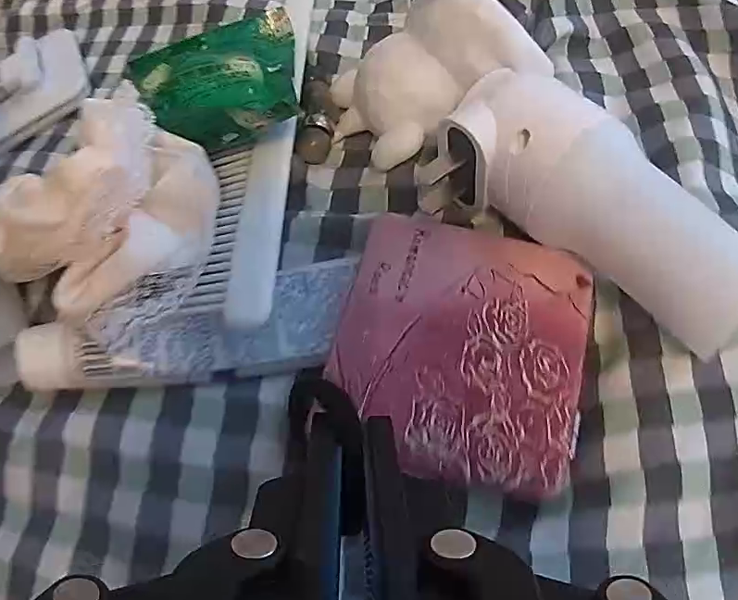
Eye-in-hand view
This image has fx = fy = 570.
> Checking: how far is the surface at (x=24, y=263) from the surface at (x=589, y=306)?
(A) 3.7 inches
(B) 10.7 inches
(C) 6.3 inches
C
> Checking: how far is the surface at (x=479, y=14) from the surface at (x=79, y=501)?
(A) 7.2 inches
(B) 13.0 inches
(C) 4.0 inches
A
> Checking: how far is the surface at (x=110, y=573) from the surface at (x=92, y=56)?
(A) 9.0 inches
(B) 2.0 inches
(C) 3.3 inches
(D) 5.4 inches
A
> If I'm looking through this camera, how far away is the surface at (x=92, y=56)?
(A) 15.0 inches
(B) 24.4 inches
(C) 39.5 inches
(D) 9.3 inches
D
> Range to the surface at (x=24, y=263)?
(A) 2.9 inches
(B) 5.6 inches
B
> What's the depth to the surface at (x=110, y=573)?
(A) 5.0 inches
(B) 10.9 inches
A
